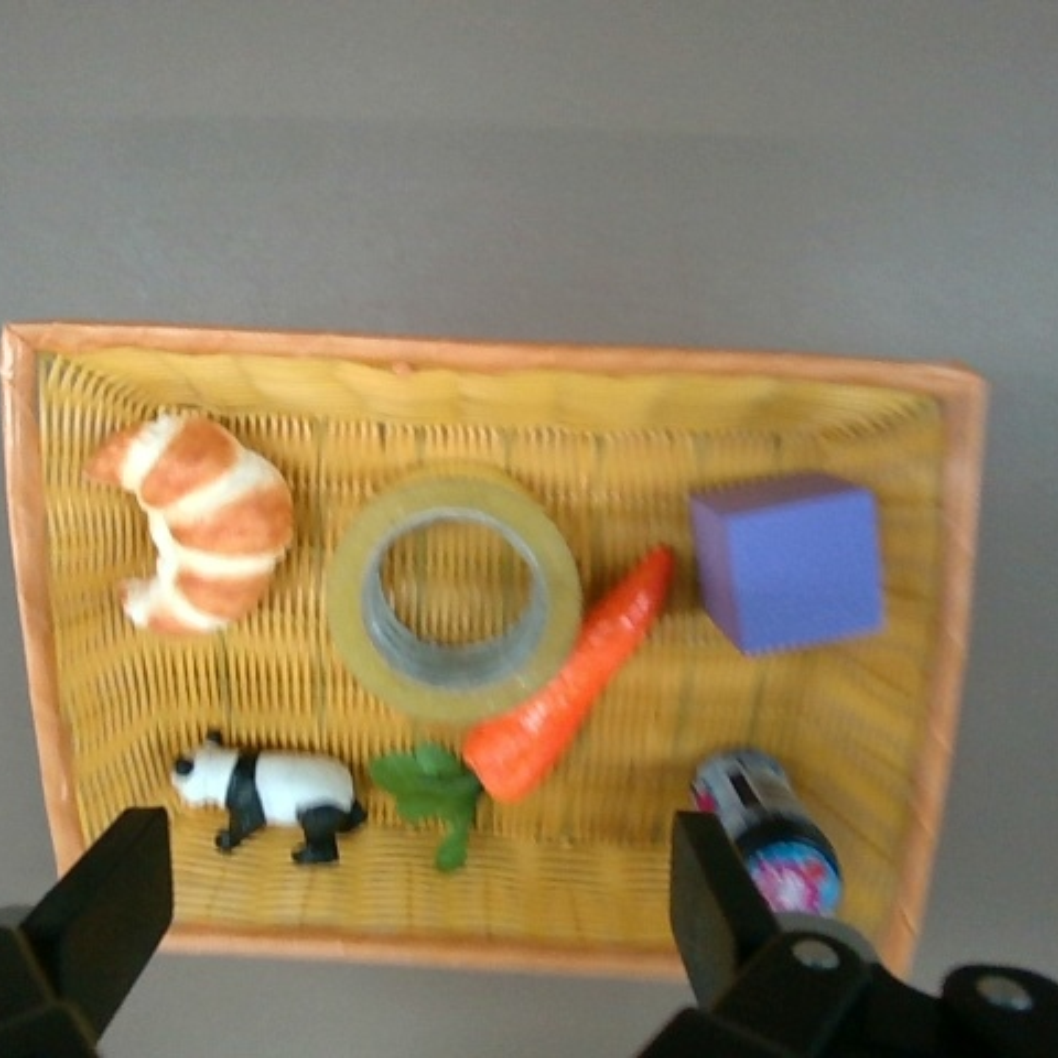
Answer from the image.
Q: With the photo rotated by one half turn, is the croissant to the left or right of the tape?
A: Right.
Q: Could a hand that only just wraps around the basket at (611, 430) manage to wrap around the tape?
A: Yes.
Q: Would the left-right distance between the tape and the croissant start shrinking if the tape rolled toward the right of the picture?
A: No.
Q: If the photo is rotated 90 degrees clockwise, which ends up farther left: the croissant or the tape?
A: The tape.
Q: Would it be wrong to call the tape the smaller one compared with the basket at (611, 430)?
A: No.
